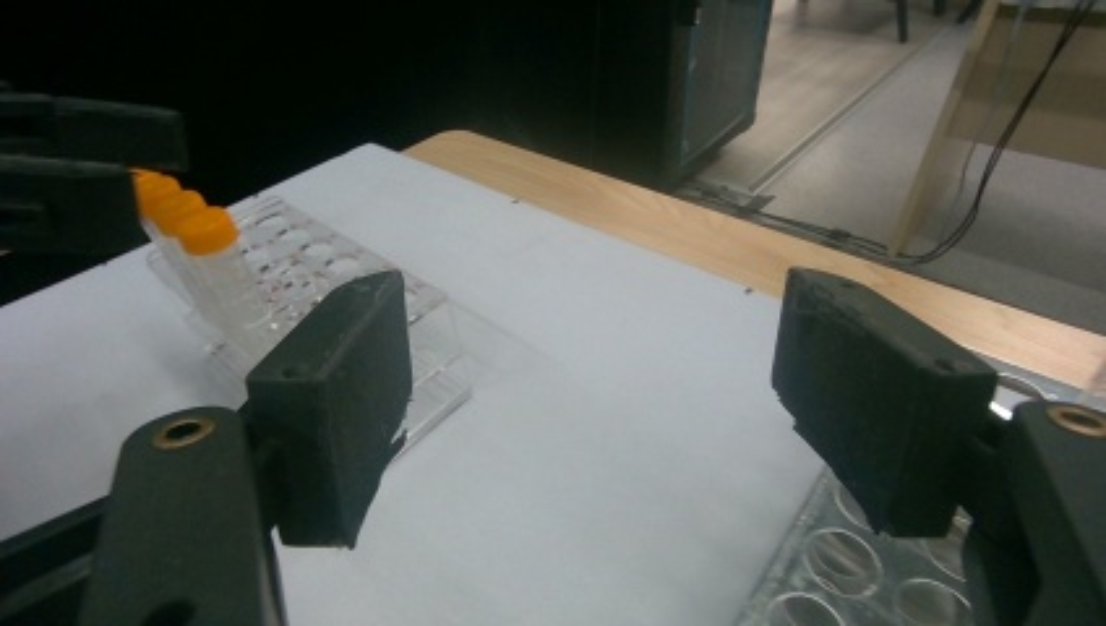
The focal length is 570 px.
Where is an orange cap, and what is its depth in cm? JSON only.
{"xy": [204, 228], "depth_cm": 22.4}
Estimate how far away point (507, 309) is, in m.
0.359
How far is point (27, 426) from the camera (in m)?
0.309
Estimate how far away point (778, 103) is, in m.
2.302
